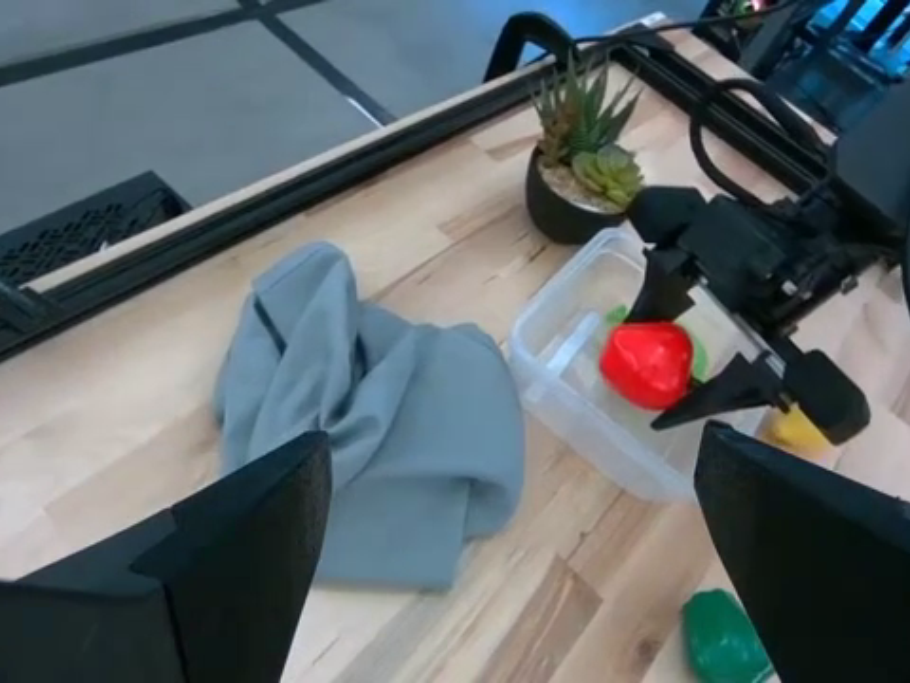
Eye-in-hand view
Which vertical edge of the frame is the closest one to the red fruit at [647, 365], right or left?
right

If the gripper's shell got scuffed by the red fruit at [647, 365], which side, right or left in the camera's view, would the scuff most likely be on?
right

